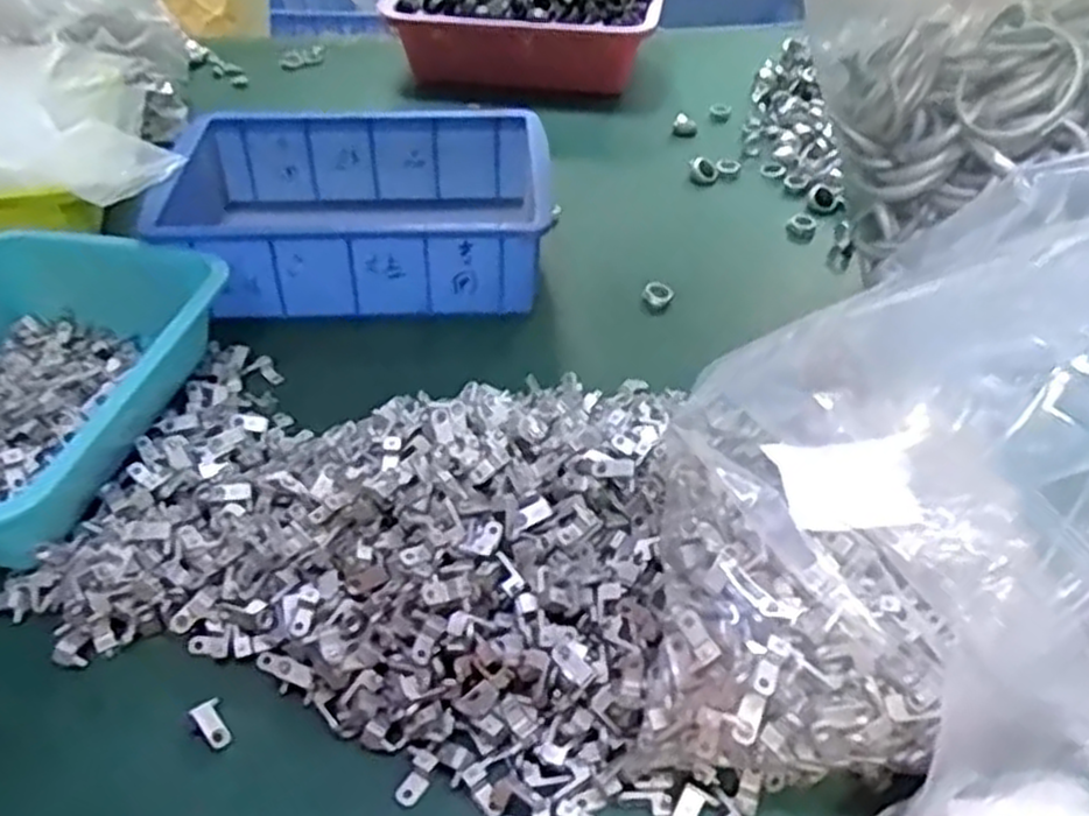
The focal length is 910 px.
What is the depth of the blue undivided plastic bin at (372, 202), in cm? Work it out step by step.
Edge pixels: (137, 220), (554, 212)
Real size ≈ 34.8 cm
Size in the image = √((554 - 137)² + (220 - 212)²) = 417 px
Distance = focal length × real size / size in the image = 910 × 34.8 / 417 = 75.9 cm
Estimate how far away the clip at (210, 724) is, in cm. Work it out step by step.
Edge pixels: (202, 702), (220, 750)
Real size ≈ 2.5 cm
Size in the image = √((220 - 202)² + (750 - 702)²) = 51 px
Distance = focal length × real size / size in the image = 910 × 2.5 / 51 = 44.6 cm
